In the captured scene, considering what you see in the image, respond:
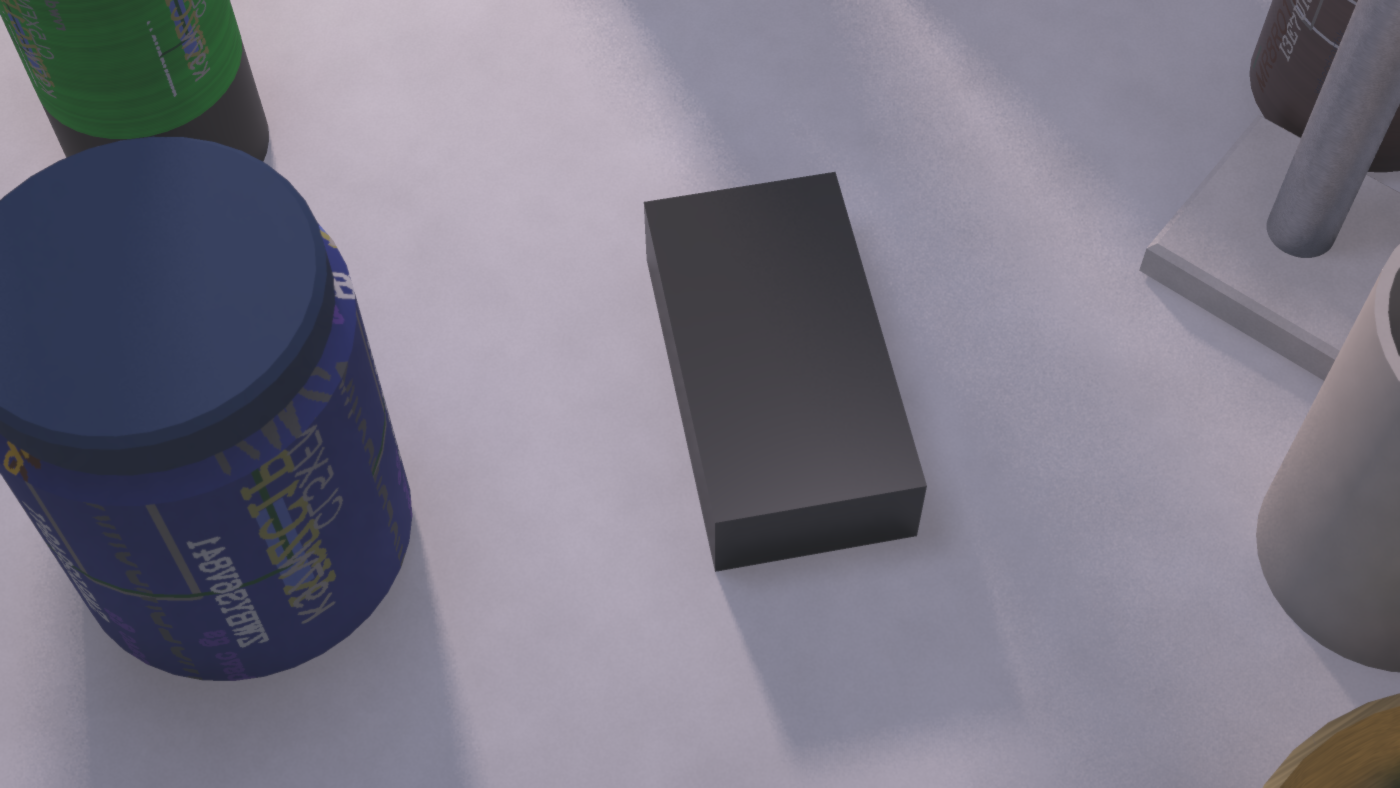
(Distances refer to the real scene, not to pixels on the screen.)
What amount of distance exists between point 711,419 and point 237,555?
131 mm

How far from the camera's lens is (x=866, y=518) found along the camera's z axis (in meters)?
0.500

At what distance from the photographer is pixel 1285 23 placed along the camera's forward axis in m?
0.555

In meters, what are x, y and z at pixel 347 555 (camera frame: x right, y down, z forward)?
(-0.086, 0.039, 0.467)

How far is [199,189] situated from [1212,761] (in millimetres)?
283

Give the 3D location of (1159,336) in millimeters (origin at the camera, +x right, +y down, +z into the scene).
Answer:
(132, -16, 548)

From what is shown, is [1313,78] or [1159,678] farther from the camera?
[1313,78]

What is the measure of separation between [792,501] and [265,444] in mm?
141

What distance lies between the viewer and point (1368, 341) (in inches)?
16.76

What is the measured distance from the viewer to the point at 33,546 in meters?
0.515

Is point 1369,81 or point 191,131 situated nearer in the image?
point 1369,81

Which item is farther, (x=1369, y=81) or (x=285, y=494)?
(x=1369, y=81)

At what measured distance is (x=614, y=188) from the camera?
577 mm

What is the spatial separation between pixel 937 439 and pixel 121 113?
0.243 meters

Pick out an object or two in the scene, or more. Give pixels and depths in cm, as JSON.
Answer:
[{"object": "jar", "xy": [195, 407], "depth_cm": 39.6}]

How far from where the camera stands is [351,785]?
1.573 ft

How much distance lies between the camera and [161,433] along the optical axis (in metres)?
0.394

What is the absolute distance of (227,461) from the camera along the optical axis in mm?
409
